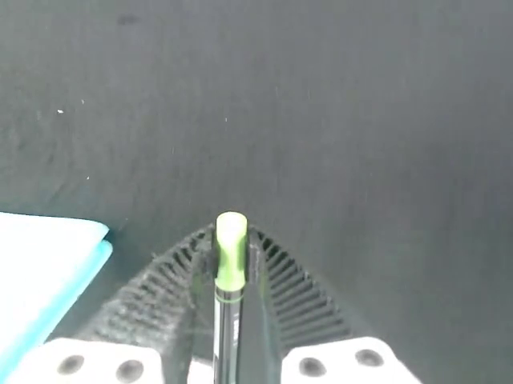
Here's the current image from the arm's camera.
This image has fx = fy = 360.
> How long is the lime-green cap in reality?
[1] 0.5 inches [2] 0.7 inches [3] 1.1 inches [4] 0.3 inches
[3] 1.1 inches
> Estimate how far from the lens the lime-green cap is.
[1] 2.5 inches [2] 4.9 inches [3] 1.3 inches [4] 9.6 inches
[2] 4.9 inches
